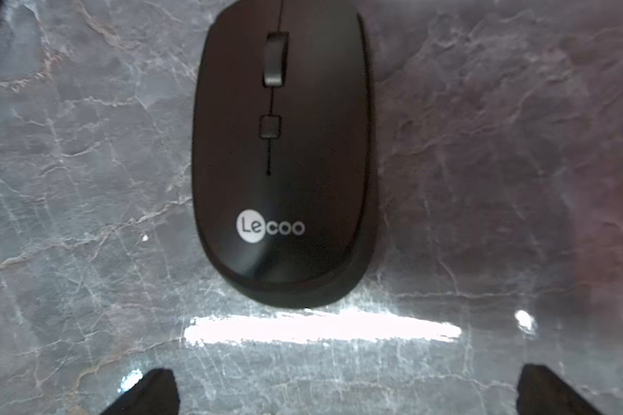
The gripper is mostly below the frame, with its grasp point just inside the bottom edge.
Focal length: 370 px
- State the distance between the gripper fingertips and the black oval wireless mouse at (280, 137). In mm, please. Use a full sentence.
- The distance from the fingertips to the black oval wireless mouse at (280, 137) is 67 millimeters.
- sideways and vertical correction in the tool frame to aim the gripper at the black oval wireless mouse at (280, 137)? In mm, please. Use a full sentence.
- To line the gripper up with the black oval wireless mouse at (280, 137) in its own frame, it should move 19 millimeters to the left and 49 millimeters up.
